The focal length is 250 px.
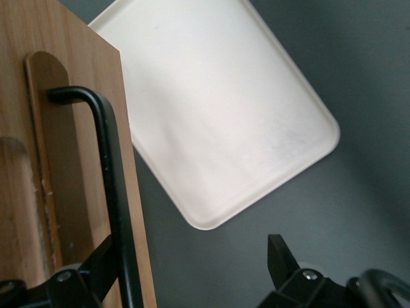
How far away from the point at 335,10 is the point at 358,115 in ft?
0.511

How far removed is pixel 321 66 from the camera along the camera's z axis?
36.3 cm

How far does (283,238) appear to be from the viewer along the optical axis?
0.389 m

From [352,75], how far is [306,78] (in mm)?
64

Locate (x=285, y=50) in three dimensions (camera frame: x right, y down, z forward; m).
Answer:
(0.117, -0.157, 0.368)

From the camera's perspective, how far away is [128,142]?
22.3 cm

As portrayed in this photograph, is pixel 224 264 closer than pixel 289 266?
No

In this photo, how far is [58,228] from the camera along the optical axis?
0.133 metres

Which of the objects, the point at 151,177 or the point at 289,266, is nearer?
the point at 289,266

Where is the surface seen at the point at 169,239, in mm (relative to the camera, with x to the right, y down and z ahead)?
(-64, 144, 416)

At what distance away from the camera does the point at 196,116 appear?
393 mm

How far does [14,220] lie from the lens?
119mm

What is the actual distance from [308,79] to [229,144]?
154 millimetres

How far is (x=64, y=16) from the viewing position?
16.9 cm

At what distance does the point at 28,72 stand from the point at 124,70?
292 millimetres

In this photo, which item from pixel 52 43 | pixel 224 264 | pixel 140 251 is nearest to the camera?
pixel 52 43

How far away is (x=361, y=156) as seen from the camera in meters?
0.365

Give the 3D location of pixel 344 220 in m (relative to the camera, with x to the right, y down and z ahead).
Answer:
(0.209, 0.102, 0.375)

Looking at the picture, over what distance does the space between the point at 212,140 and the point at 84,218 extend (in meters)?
0.259

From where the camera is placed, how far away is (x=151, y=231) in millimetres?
420

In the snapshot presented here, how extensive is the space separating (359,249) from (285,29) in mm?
352

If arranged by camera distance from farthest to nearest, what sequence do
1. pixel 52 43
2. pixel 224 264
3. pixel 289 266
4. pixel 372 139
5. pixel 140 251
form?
pixel 224 264
pixel 372 139
pixel 140 251
pixel 52 43
pixel 289 266

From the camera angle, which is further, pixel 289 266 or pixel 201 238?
pixel 201 238
